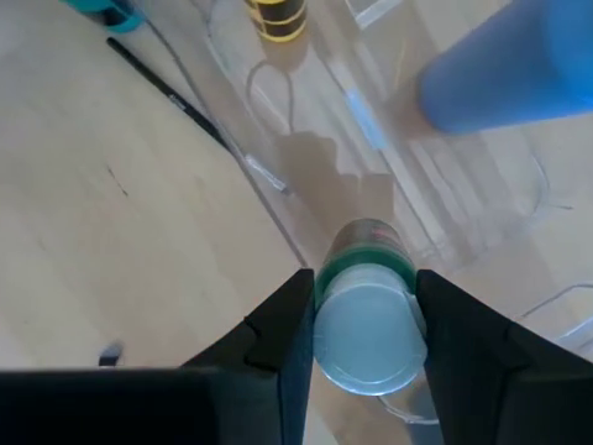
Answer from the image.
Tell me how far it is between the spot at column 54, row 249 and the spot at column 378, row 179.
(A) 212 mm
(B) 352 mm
A

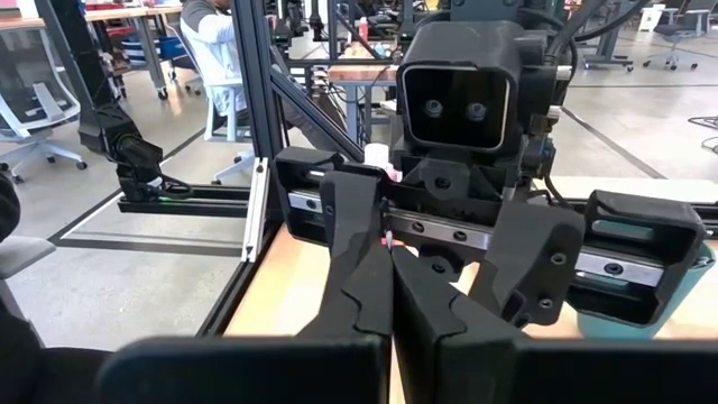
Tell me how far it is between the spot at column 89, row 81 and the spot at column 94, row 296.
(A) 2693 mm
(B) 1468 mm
B

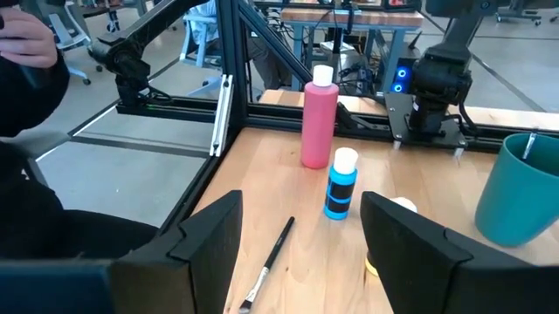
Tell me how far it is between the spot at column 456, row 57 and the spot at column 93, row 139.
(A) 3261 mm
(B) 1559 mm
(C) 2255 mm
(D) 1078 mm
C

